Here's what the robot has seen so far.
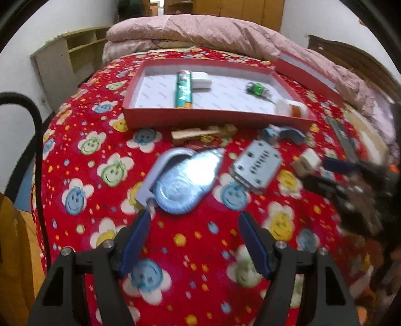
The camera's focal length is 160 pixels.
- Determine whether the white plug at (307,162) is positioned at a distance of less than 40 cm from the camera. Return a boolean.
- true
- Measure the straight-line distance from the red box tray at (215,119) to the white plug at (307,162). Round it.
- 12 cm or so.
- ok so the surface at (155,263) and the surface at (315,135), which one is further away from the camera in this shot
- The surface at (315,135) is further away.
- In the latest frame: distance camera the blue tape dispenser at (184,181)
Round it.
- Maybe 14 cm.
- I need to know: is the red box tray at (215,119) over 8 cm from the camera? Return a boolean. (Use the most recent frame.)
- true
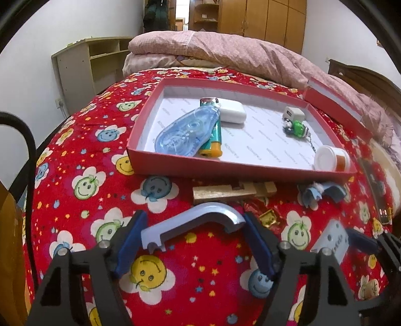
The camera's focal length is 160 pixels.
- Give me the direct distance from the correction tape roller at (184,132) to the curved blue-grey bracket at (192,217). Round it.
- It's about 8 cm.
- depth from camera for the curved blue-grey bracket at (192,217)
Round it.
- The curved blue-grey bracket at (192,217) sits about 10 cm away.
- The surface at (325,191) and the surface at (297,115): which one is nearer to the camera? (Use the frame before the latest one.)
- I'd say the surface at (325,191).
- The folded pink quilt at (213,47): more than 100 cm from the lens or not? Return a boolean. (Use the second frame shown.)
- false
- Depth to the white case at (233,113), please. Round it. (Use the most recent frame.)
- It's 19 cm away.
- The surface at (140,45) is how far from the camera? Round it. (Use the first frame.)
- I'd say 56 cm.
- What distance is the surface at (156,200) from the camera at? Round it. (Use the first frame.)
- Its depth is about 13 cm.
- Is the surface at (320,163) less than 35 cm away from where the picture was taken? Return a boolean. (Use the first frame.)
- true
